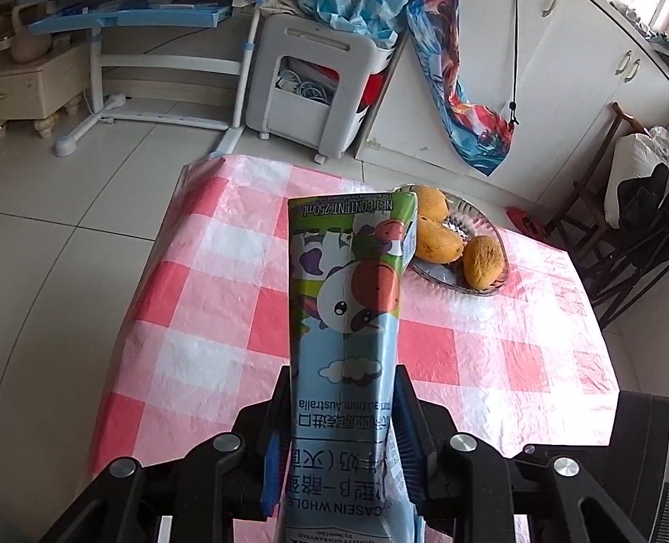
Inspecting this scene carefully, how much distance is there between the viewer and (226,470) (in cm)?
6.9

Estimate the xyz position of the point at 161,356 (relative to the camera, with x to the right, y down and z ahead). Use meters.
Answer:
(-0.115, 0.055, 0.208)

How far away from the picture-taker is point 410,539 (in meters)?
0.079

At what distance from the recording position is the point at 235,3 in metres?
0.628

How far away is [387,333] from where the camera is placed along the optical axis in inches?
3.77

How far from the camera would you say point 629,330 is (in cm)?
107.2

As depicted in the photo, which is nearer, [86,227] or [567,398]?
[567,398]

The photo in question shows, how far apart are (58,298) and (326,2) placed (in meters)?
1.036

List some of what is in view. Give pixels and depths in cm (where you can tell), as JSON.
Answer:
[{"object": "blue-and-white desk", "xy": [136, 13]}, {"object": "crumpled blue-and-green milk carton", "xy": [347, 349], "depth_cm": 9.7}]

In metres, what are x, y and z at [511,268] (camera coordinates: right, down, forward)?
(0.212, -0.005, 0.383)

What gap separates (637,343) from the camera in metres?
1.020

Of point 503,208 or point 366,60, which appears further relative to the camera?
point 503,208

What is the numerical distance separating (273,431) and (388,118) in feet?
3.872

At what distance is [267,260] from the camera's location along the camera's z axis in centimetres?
28.7

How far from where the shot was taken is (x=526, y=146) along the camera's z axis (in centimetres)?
112.6

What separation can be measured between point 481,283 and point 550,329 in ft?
0.362

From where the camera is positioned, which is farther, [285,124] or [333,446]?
[285,124]

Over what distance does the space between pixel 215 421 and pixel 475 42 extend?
1154mm
